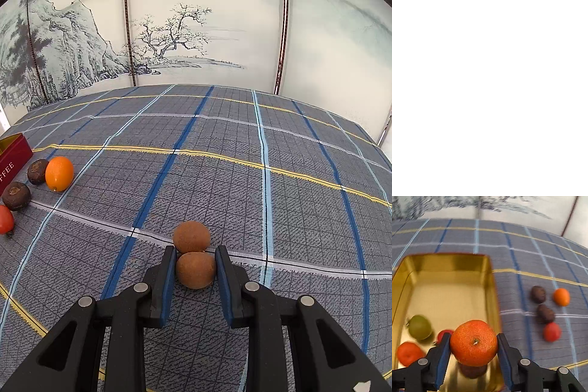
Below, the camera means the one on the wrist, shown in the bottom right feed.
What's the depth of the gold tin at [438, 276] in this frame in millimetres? roughly 265 mm
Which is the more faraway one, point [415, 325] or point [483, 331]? point [415, 325]
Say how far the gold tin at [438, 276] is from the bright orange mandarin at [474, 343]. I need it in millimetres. roughly 210 mm
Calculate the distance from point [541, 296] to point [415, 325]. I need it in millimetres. roughly 231 mm
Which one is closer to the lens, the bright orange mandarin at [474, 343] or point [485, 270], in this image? the bright orange mandarin at [474, 343]
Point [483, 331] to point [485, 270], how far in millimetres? roughly 190 mm
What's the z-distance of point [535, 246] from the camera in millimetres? roughly 422 mm
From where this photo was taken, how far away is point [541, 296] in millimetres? roughly 254 mm
